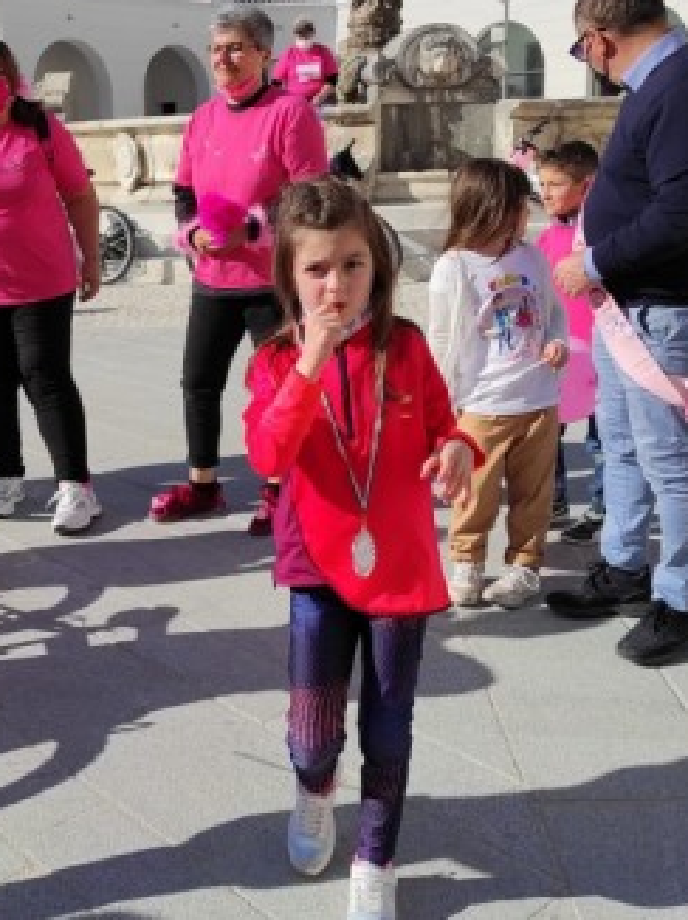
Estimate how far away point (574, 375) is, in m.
4.023
